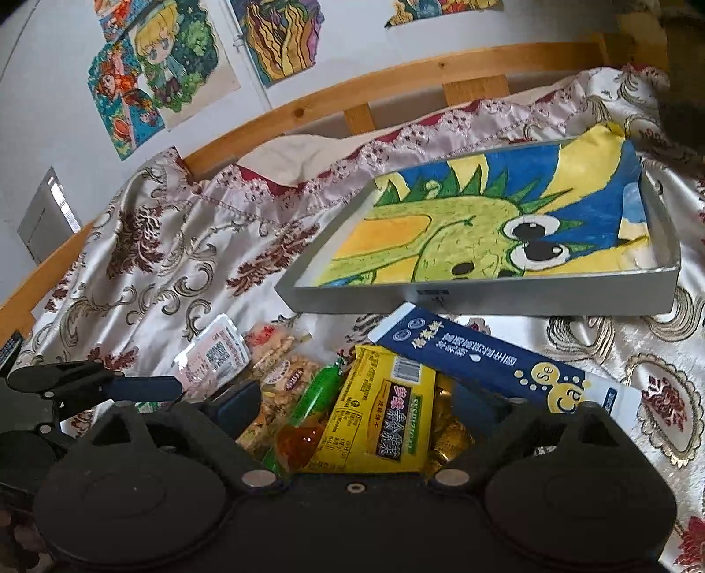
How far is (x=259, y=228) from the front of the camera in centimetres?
56.0

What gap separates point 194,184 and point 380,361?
0.668 m

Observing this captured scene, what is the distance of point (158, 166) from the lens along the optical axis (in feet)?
1.878

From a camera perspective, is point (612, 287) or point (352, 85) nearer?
point (612, 287)

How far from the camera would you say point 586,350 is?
168mm

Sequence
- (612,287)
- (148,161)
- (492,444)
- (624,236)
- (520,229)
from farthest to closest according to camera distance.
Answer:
(148,161), (520,229), (624,236), (612,287), (492,444)

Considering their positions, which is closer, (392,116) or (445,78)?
(445,78)

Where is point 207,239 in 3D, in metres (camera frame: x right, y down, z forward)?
(-0.253, -0.110, 0.509)

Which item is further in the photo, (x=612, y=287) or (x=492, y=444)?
(x=612, y=287)

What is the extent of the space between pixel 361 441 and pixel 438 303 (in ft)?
0.397

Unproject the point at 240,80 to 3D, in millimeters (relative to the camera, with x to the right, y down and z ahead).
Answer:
(-261, -501, 582)

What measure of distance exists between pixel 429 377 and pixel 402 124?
0.464 m

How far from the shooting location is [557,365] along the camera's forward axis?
16.0 centimetres

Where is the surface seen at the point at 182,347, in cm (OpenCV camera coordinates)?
(-21.2, 5.2, 35.9)

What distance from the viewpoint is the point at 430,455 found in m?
0.144

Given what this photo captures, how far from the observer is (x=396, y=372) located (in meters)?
0.188

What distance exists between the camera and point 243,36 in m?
0.508

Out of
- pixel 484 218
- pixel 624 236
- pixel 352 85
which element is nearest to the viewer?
pixel 624 236

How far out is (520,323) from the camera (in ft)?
0.664

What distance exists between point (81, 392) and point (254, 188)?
0.448 meters

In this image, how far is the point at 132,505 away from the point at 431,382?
16.4 centimetres

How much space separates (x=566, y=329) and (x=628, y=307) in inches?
1.85

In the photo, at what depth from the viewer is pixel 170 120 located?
663 millimetres
